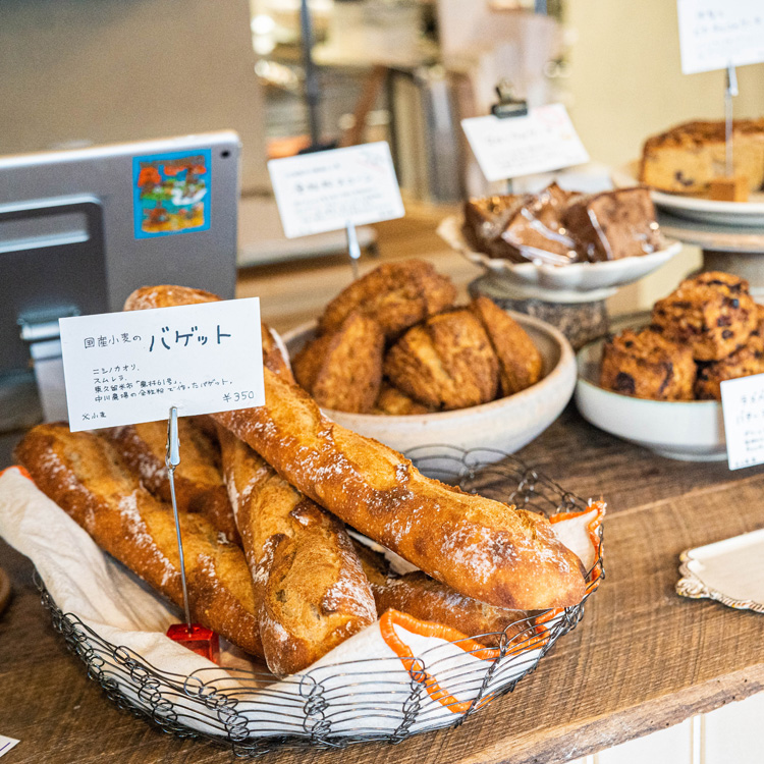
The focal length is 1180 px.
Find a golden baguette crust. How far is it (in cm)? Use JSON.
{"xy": [410, 505], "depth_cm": 67.8}
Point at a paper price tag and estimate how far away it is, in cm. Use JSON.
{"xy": [161, 363], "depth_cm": 66.2}
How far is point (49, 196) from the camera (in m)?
0.871
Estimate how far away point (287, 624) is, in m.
0.636
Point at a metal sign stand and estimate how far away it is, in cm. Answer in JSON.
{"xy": [185, 630], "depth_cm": 69.8}
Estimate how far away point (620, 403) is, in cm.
90.1
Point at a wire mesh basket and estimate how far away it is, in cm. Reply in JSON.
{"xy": [347, 683], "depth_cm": 60.5}
